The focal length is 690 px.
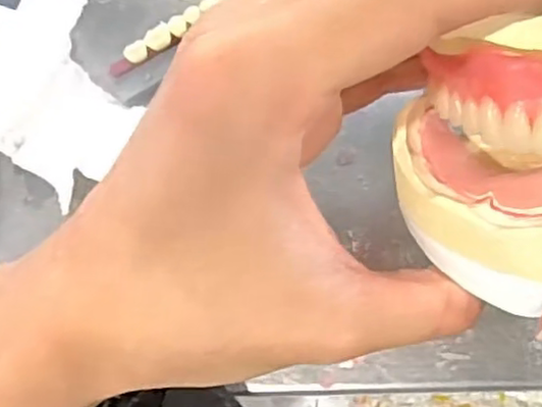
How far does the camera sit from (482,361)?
0.214 meters

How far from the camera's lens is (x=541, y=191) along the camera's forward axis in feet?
0.469

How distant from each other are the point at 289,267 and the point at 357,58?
5.1 cm

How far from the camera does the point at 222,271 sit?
153 millimetres

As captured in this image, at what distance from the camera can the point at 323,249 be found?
155 millimetres

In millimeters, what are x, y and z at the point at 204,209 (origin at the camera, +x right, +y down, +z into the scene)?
(-12, 1, 145)

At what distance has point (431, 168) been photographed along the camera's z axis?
168 mm

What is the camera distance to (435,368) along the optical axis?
218 millimetres

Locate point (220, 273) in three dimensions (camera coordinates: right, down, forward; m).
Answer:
(-0.010, 0.015, 0.153)

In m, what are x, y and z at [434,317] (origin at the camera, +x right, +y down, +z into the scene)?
(0.040, 0.028, 0.162)

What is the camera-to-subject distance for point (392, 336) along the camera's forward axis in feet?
0.527

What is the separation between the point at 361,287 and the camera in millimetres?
159

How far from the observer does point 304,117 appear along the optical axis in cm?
13.2
